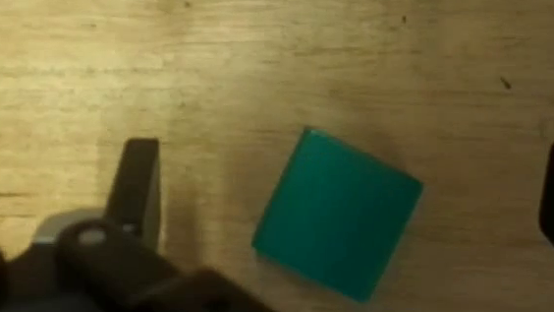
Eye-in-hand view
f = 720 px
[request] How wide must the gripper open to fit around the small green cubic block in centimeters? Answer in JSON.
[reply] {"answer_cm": 3.3}
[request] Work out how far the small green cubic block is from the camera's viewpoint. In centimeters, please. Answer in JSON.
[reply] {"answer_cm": 17.8}
